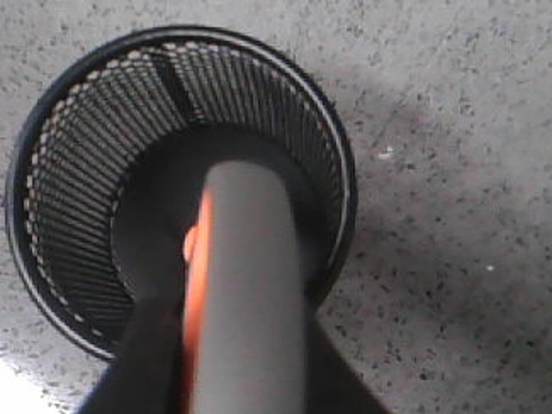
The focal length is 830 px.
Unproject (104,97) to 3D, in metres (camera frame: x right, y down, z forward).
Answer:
(-0.047, -0.030, 0.224)

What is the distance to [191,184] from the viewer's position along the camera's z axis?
11.50 inches

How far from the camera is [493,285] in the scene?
11.61 inches

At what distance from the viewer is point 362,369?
0.957ft

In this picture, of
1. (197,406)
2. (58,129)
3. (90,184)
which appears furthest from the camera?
(90,184)

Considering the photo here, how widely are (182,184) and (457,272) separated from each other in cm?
10.0

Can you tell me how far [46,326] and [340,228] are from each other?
13.7 centimetres

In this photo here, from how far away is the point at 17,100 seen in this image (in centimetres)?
30.9

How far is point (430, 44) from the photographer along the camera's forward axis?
1.015 ft

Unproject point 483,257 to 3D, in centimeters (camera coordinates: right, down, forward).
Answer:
(7.1, 1.7, 29.7)

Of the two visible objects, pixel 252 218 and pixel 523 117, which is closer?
pixel 252 218

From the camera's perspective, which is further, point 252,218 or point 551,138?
point 551,138

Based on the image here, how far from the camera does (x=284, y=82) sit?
8.63 inches

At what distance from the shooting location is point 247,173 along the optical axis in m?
0.104

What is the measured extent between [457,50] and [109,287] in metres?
0.153

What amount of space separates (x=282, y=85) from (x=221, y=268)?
140 millimetres

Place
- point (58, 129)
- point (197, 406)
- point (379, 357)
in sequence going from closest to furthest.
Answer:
point (197, 406), point (58, 129), point (379, 357)

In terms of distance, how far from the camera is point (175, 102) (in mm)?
263

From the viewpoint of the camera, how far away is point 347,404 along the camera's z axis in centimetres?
8.7

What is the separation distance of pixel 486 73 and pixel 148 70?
0.138 metres

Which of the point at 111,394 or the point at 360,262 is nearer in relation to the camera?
the point at 111,394

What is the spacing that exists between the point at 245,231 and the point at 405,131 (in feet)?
0.719

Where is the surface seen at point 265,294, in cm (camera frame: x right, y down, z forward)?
(-0.1, 0.9, 8.6)
